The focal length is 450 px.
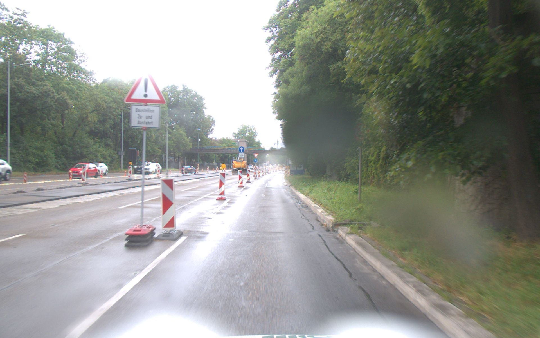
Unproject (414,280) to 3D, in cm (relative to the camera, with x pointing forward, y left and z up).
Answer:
(578, -178, -138)

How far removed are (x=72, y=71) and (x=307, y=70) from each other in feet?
99.9

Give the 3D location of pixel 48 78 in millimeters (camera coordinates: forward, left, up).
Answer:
(52370, 26036, 9685)

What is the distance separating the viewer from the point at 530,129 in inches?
300

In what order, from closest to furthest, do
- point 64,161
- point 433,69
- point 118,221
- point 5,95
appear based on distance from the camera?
point 433,69 → point 118,221 → point 5,95 → point 64,161

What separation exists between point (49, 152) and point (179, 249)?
47383 millimetres

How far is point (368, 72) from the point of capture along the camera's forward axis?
8337 mm

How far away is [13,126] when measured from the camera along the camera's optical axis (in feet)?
142

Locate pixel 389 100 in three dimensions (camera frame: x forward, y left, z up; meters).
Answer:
(7.86, -1.99, 1.09)

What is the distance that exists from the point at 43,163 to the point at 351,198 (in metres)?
43.2

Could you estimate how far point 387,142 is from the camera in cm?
875

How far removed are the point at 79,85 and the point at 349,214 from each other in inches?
1860

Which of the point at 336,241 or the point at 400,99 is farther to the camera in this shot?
the point at 336,241

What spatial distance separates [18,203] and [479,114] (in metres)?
16.0

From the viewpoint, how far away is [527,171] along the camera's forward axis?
747 centimetres

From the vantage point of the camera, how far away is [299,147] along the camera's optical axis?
151 ft

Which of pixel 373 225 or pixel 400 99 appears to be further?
pixel 373 225

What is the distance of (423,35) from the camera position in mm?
6262

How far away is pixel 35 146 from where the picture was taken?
46.8 meters

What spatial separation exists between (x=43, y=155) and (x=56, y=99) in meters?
6.78

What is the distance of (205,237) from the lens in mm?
9759

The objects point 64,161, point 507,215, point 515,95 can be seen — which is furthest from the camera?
point 64,161

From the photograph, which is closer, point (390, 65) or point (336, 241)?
point (390, 65)
